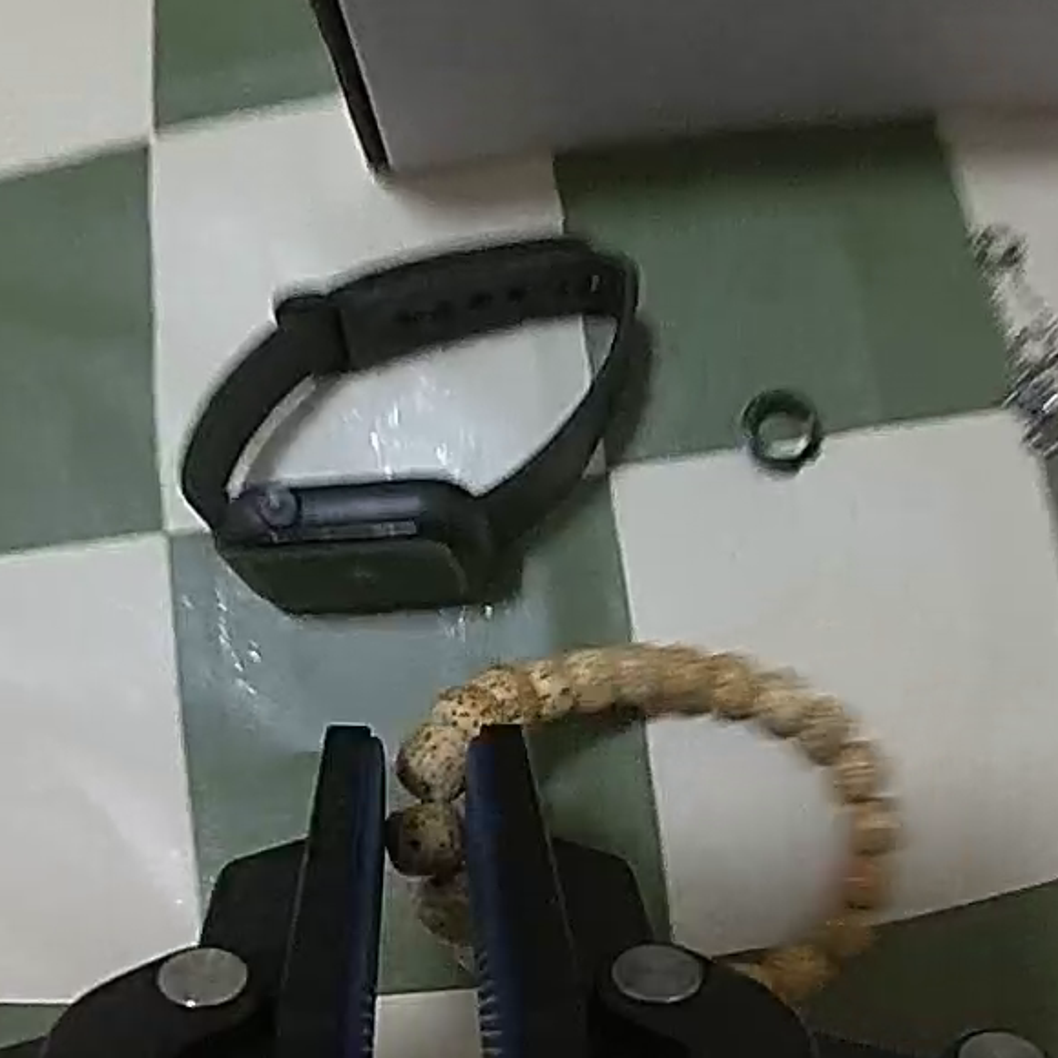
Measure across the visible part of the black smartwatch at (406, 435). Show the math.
True size ≈ 6.9 cm
Opposite edges: (182, 470), (622, 402)
Apparent size = √((622 − 182)² + (470 − 402)²) = 445 px
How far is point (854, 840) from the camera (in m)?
0.160
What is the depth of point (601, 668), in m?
0.162
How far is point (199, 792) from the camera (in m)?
0.177
